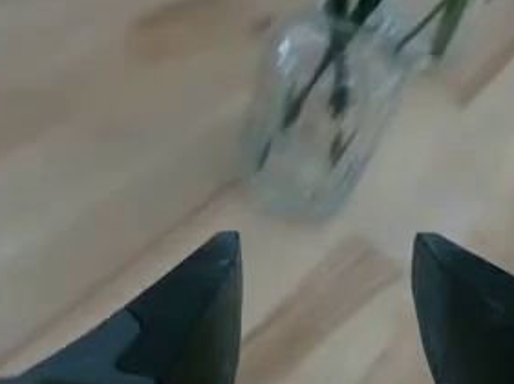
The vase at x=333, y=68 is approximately 5.5 cm in width.
